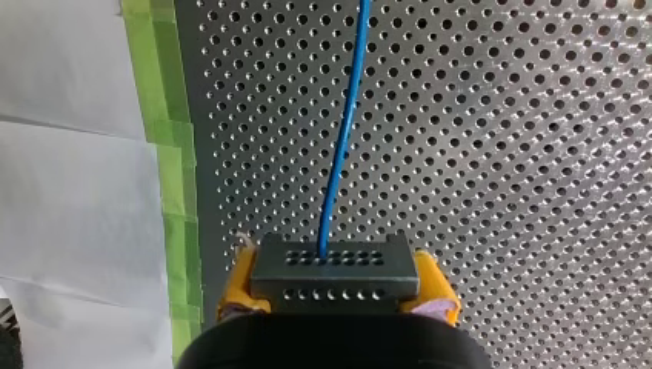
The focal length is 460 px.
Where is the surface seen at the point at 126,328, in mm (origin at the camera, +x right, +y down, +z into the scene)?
(-266, 173, 615)

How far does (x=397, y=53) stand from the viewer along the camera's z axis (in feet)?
1.29

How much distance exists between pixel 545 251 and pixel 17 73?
55.7 centimetres

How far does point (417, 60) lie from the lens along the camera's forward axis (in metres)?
0.39

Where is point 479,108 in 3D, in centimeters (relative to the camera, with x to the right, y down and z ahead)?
(13.1, -7.8, 40.4)

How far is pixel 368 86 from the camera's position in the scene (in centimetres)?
41.2

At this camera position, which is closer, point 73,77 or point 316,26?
point 316,26

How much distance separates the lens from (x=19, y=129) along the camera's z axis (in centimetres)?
49.7

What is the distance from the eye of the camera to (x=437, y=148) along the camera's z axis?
16.78 inches

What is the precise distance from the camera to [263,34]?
40.6 centimetres

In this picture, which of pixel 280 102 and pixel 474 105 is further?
pixel 280 102

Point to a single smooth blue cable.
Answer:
(342, 131)

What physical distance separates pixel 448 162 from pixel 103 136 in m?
0.35

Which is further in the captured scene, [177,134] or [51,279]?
[51,279]

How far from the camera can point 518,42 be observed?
1.231 feet

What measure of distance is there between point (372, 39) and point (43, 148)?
1.225ft

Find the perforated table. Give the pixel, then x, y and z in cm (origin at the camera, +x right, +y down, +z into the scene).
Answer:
(500, 154), at (15.6, -3.9, 41.9)

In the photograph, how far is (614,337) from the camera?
48.6 cm

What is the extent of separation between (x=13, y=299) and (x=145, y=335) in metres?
0.22
